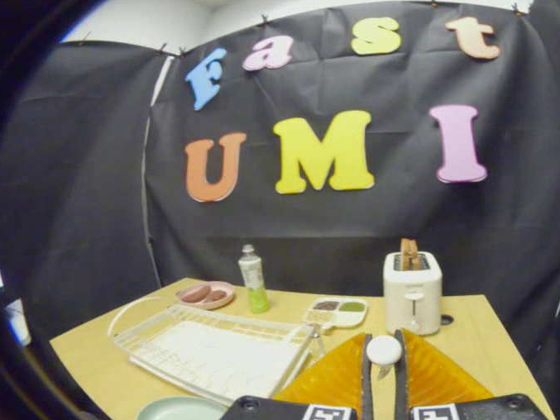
As seen in the photo, which lies farther from the camera: the wooden table at (479, 338) or the pink dish at (206, 293)?
=> The pink dish.
From the camera, how far is the white toaster at (414, 293)? Measure in meters.
=> 0.44 m.
What's the spatial distance between the pink dish at (206, 293) and the green-and-white bottle at (254, 281)? Measure in meters.
=> 0.28 m.
I need to know which is nearer the camera, the surface at (249, 366) or the green-and-white bottle at (254, 281).
=> The surface at (249, 366).
How much distance separates the camera from the surface at (476, 244)? Measure in meters.
=> 0.66 m.
Taking 0.3 m as the threshold, is the small compartment tray at (337, 312) beyond it from the camera?
=> Yep.
The surface at (322, 238) or the surface at (371, 310): which one is nearer the camera?
=> The surface at (371, 310).
Which is nearer in depth, the surface at (481, 151) or the surface at (516, 383)?
=> The surface at (516, 383).
